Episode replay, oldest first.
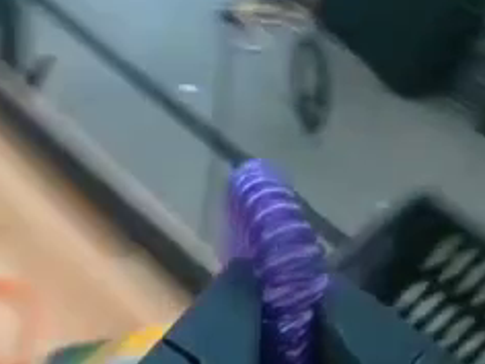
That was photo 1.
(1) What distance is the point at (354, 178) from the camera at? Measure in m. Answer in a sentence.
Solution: The point at (354, 178) appears at a camera distance of 1.99 m.
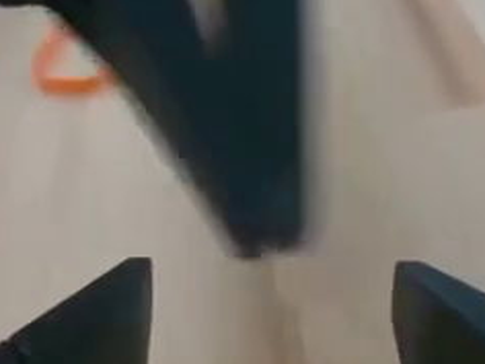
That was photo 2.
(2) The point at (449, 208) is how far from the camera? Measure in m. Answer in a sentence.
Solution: From the lens, the point at (449, 208) is about 0.20 m away.
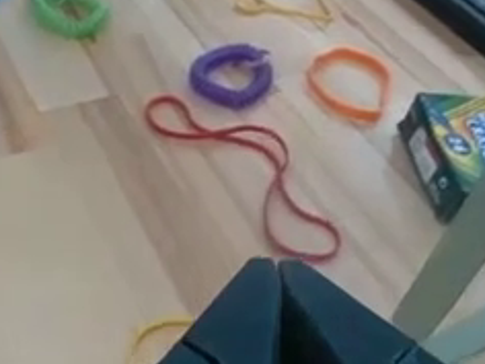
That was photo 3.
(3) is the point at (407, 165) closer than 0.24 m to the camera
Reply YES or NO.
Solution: NO
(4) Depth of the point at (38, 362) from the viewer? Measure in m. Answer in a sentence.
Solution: From the lens, the point at (38, 362) is about 0.26 m away.
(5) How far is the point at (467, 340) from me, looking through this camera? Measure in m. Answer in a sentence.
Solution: The range from the camera to the point at (467, 340) is 0.29 m.
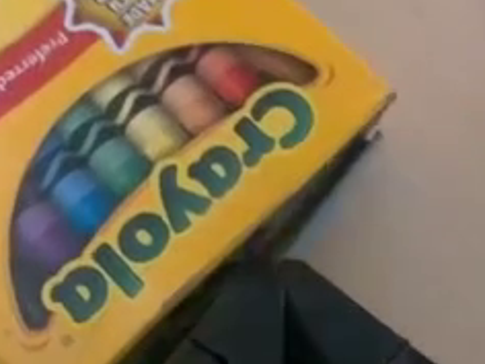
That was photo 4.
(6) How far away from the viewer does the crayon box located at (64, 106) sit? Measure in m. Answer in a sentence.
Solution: The crayon box located at (64, 106) sits 0.10 m from the camera.
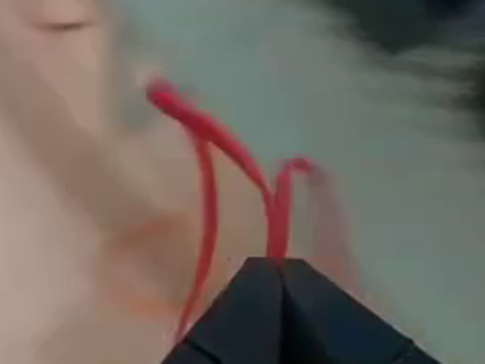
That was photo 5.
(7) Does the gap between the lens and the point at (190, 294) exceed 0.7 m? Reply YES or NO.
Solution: NO
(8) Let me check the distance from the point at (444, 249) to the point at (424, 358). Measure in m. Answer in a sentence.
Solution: A string stretched from the point at (444, 249) to the point at (424, 358) would measure 0.15 m.
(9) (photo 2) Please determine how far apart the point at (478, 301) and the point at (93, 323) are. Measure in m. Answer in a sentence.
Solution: The vector from the point at (478, 301) to the point at (93, 323) has a length of 0.05 m.
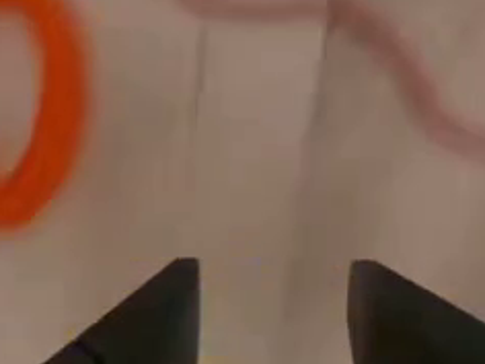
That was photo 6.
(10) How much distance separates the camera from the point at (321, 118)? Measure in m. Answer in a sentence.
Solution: The point at (321, 118) is at a depth of 0.15 m.
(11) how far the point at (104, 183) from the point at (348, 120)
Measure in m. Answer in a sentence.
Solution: The segment joining the point at (104, 183) and the point at (348, 120) has a length of 0.06 m.
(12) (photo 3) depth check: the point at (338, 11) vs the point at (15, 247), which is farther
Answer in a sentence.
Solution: Of the point at (338, 11) and the point at (15, 247), the more remote from the camera is the point at (338, 11).
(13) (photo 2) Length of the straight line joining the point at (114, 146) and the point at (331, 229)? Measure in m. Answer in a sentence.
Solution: Measured point to point, the point at (114, 146) and the point at (331, 229) are 0.09 m apart.
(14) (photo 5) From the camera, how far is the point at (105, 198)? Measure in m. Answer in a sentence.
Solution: Seen from the camera, the point at (105, 198) lies at a depth of 0.36 m.
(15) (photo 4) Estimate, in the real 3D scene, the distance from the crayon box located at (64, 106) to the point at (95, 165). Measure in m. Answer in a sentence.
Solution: The straight-line distance between the crayon box located at (64, 106) and the point at (95, 165) is 0.01 m.
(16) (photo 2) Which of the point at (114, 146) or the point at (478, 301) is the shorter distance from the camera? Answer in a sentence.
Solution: Of the two, the point at (114, 146) and the point at (478, 301), the one nearest the camera is the point at (478, 301).
